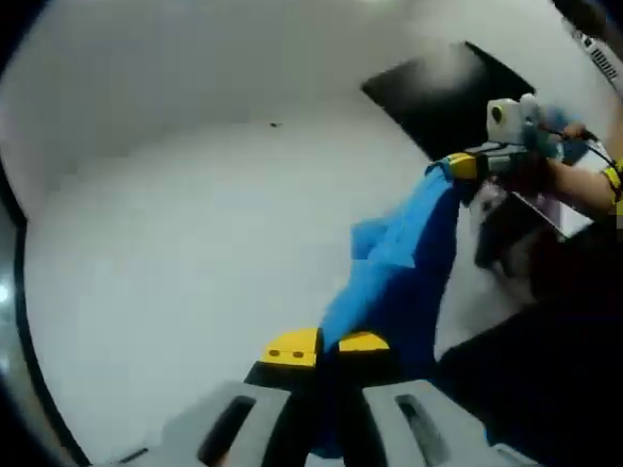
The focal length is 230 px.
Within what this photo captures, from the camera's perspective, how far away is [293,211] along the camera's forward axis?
2.939 feet

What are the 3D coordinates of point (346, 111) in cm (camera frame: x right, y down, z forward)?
(27.7, -99.0, 161.8)

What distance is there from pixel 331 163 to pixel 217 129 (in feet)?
2.245

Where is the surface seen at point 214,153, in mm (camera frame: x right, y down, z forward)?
(-478, -386, 984)

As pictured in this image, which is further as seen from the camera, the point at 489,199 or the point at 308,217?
the point at 489,199

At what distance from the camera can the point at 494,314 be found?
2.783ft

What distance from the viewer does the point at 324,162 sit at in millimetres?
1142

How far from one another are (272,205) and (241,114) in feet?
2.740

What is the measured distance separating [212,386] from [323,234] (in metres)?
0.652

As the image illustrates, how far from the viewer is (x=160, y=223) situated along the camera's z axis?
2.247 ft

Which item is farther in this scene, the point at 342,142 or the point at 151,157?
the point at 342,142

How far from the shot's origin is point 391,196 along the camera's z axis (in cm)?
111.2

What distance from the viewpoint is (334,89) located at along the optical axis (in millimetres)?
1560

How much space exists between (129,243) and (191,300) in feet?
1.071

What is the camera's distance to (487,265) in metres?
1.026

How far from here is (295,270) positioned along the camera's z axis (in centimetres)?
74.1

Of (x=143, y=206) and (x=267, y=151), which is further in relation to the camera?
(x=267, y=151)

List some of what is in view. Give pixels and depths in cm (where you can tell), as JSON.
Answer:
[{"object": "cloth", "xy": [402, 268]}, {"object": "table", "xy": [189, 247], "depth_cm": 67.4}, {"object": "black panel", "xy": [444, 87], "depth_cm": 39.6}]
